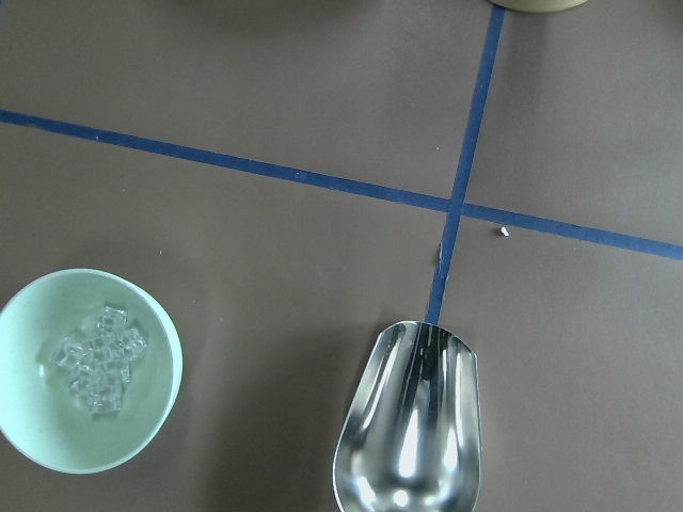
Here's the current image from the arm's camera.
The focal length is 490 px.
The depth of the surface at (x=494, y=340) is 365 mm.
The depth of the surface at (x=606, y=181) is 364 mm.
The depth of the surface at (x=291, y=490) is 369 mm.
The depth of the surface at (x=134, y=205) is 391 mm.
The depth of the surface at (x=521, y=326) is 364 mm.
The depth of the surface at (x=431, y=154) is 375 mm.
